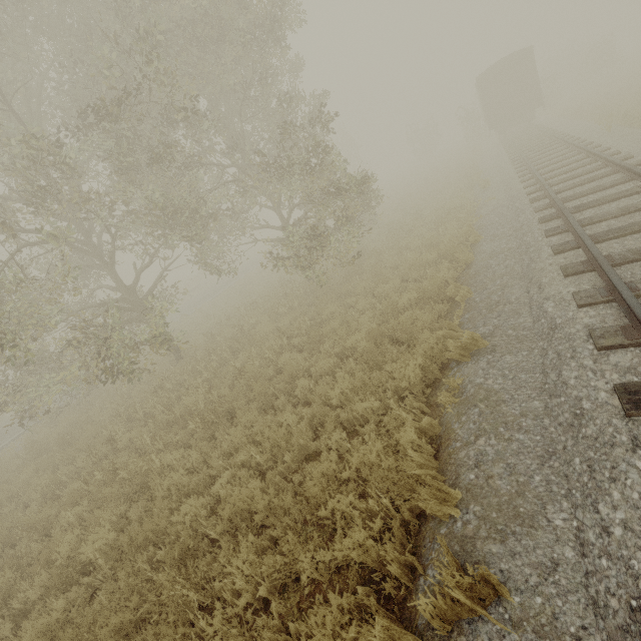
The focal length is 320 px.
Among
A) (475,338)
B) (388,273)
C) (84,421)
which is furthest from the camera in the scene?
(84,421)

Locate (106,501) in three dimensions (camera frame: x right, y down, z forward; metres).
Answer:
(-4.18, 3.53, 6.26)

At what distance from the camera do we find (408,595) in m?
3.08

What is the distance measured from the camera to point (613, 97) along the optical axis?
18.8 m

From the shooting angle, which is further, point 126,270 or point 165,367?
point 126,270

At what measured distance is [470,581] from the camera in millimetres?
2402

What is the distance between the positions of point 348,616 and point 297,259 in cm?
984

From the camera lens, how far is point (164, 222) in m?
9.97

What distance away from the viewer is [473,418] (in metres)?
3.97

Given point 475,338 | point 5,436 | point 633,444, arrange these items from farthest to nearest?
1. point 5,436
2. point 475,338
3. point 633,444

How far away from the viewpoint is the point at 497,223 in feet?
31.5

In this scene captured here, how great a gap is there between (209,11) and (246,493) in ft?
38.6

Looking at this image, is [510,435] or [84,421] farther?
[84,421]

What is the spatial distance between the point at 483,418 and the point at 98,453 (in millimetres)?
9977

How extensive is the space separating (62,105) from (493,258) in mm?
14991

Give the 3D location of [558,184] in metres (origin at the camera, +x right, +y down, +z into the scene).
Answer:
(7.16, -4.08, 9.64)

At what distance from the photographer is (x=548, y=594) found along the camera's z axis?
232 centimetres

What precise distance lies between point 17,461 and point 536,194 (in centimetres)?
1960

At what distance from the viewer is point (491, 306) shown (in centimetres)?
589

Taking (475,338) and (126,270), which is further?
(126,270)

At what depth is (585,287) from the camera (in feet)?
16.0

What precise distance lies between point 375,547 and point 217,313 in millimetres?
16318

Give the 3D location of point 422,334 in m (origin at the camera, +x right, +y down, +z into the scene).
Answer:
(2.04, 0.27, 6.43)
